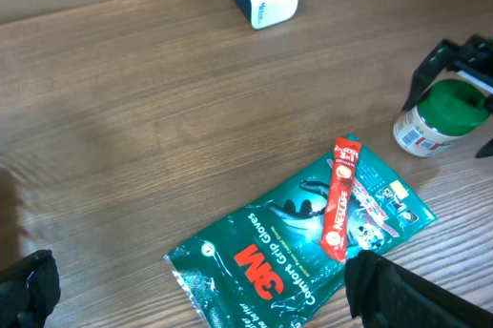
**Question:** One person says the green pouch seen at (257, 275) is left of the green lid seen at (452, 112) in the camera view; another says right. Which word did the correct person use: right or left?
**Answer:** Left

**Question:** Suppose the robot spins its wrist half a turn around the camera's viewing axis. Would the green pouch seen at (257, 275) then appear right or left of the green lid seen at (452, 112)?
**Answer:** Right

